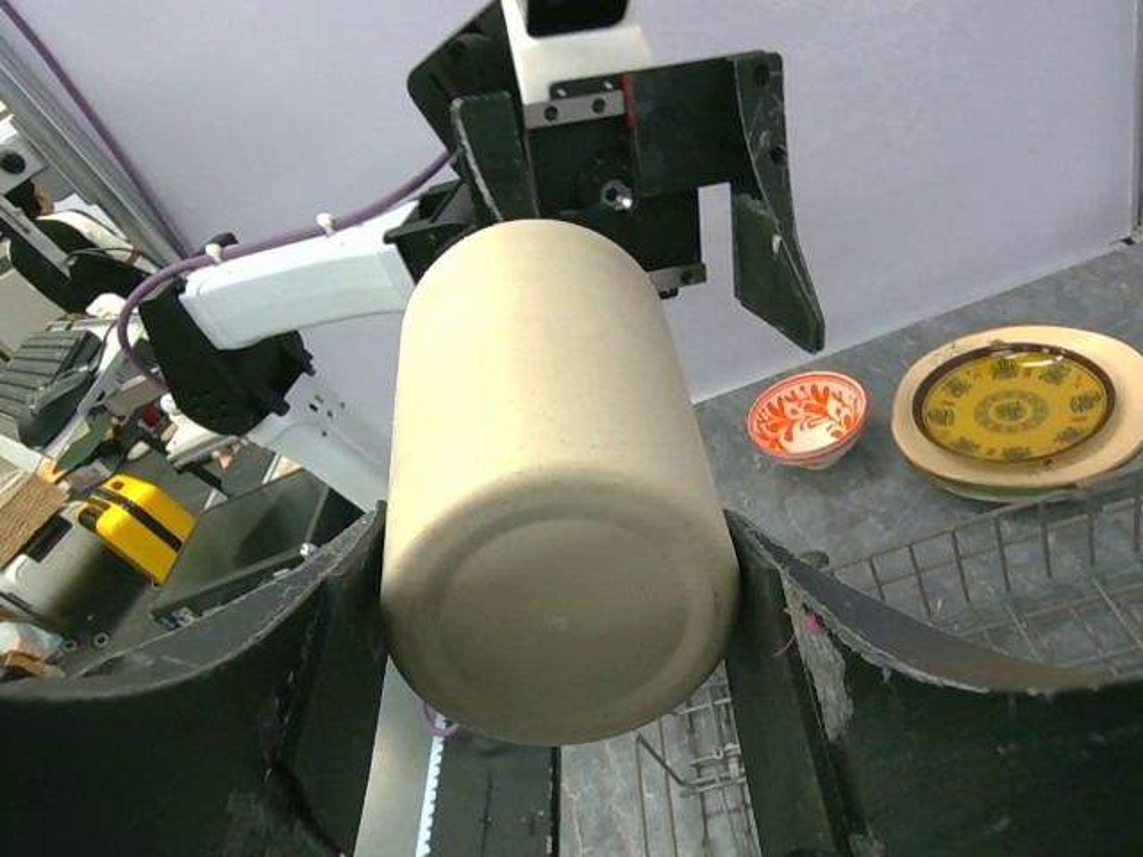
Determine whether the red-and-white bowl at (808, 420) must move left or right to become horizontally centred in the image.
left
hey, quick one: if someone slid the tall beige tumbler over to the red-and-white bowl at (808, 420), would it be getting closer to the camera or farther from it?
farther
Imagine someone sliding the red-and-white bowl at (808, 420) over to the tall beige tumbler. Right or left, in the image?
left
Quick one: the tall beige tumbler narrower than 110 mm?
Yes.
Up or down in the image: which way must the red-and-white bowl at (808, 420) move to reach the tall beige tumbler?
down
